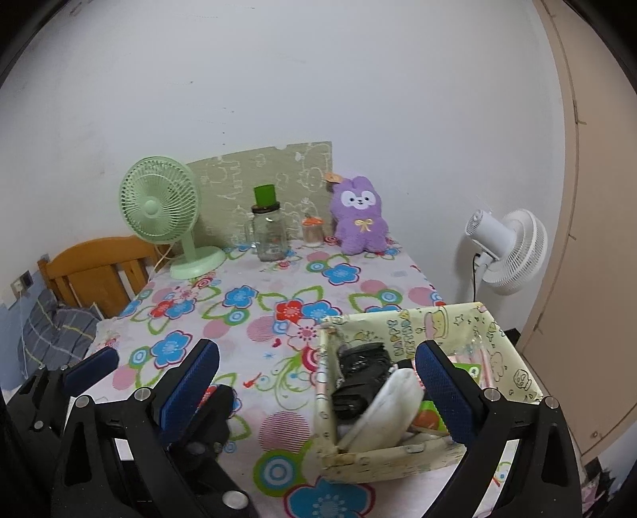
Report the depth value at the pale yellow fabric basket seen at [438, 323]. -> About 25.0 centimetres.
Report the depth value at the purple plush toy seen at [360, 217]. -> About 58.9 centimetres.
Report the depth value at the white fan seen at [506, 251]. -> About 57.1 centimetres.
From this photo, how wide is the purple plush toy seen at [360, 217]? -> About 12.6 centimetres.
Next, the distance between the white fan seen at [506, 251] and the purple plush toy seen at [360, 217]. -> About 46.4 centimetres.
